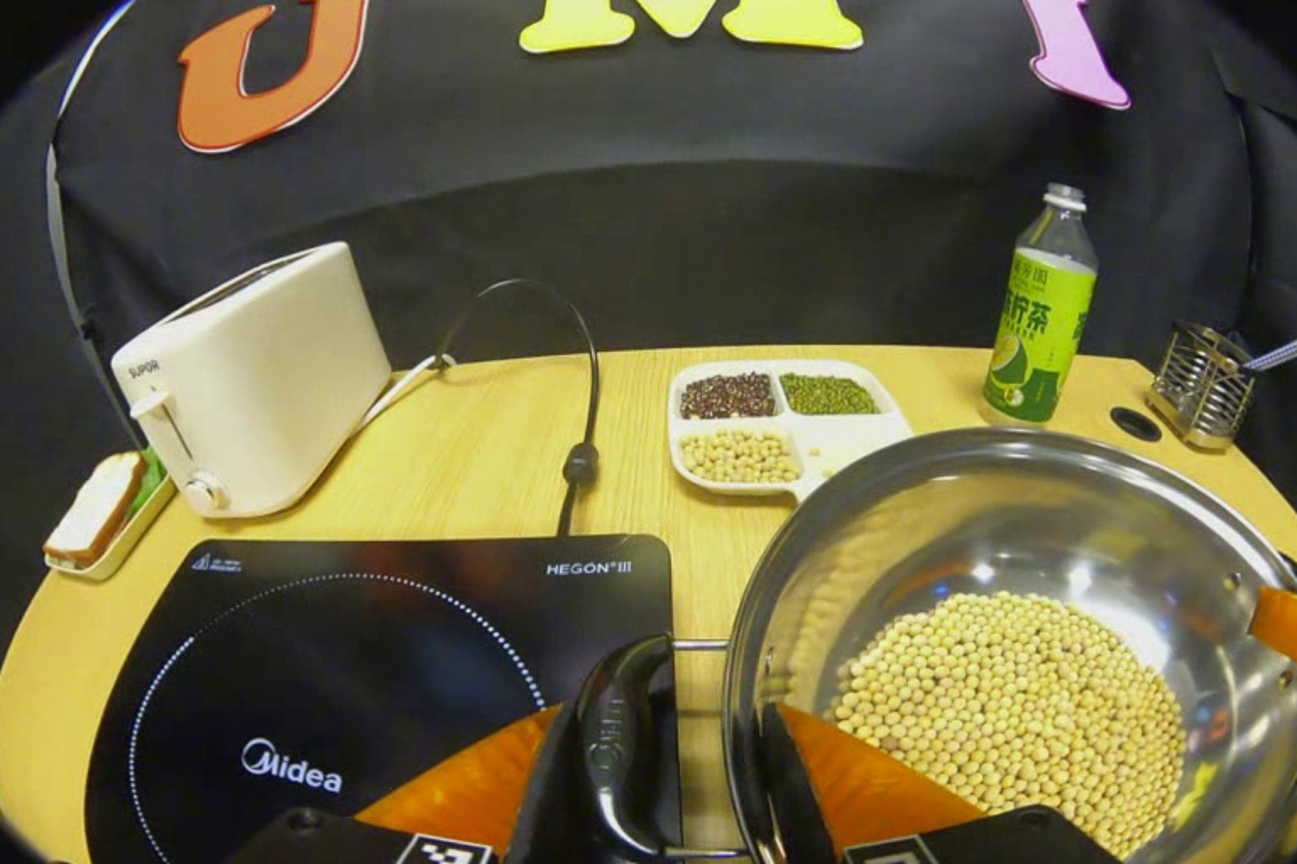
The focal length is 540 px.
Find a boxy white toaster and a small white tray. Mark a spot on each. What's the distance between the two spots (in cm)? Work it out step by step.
Boxy white toaster: pixel (251, 374), depth ~ 23.8 cm
Small white tray: pixel (829, 438), depth ~ 29.4 cm
Offset in the image plane ~ 34.2 cm
Depth offset = 29.4 - 23.8 = 5.6 cm
Straight-line distance = sqrt(offset in the image plane**2 + depth offset**2) = sqrt(34.2**2 + 5.6**2) = 34.7 cm
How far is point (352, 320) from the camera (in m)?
0.350
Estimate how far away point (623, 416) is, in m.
0.357
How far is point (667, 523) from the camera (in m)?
0.267
